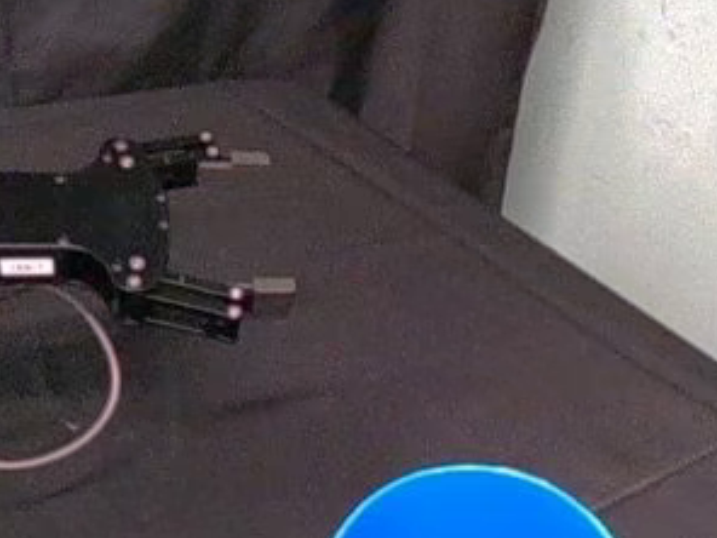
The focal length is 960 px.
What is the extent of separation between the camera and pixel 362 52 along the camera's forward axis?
942 millimetres

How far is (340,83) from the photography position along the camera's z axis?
0.955 metres

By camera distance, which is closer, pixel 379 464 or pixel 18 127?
pixel 379 464

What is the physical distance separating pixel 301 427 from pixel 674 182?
56.7 centimetres

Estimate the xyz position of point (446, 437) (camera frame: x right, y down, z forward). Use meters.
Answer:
(0.047, 0.089, 0.496)

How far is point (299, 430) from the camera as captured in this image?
49.4 centimetres

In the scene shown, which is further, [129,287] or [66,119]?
[66,119]

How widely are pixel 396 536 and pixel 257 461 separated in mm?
305

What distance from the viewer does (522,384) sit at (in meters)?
0.542

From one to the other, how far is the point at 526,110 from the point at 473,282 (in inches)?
19.78

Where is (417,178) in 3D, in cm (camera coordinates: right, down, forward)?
(4.8, -7.0, 76.8)

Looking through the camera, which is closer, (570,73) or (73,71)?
(73,71)

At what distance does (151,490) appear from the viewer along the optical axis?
448 mm

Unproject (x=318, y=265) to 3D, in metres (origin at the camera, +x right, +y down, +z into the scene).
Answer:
(-0.026, -0.001, 0.640)

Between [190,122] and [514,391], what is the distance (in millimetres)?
418

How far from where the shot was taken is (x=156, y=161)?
450 mm

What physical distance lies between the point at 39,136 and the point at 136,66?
12.1 centimetres

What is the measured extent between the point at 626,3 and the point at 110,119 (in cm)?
49.1

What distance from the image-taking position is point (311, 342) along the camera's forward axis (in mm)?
561

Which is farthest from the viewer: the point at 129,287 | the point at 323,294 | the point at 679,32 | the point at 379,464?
the point at 679,32

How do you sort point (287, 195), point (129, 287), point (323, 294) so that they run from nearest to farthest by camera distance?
point (129, 287) → point (323, 294) → point (287, 195)

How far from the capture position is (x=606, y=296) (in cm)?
63.3

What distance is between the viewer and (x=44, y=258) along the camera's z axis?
40.3cm
